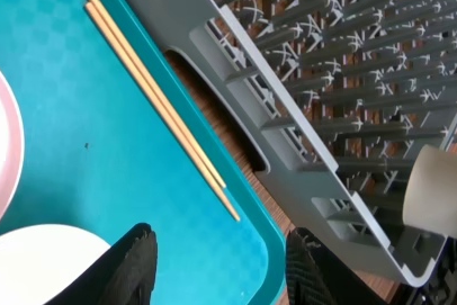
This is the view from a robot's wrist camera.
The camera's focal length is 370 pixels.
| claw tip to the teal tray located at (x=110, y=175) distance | 22.5 centimetres |
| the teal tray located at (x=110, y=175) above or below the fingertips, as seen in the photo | above |
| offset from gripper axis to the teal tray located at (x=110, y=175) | 9.2 centimetres left, 10.6 centimetres down |
